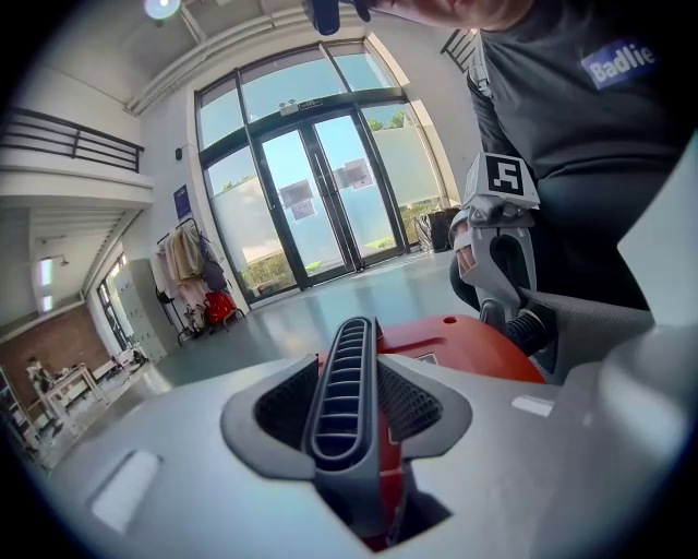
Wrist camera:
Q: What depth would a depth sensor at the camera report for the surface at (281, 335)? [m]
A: 1.14 m
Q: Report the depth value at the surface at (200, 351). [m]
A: 1.27 m
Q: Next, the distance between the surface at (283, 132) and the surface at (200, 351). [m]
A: 2.85 m
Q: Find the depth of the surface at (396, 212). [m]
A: 2.12 m
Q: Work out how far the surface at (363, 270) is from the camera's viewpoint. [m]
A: 2.18 m
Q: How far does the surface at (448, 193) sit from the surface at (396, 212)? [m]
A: 0.87 m
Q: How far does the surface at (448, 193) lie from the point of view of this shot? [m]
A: 2.04 m
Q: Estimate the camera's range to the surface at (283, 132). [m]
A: 1.75 m
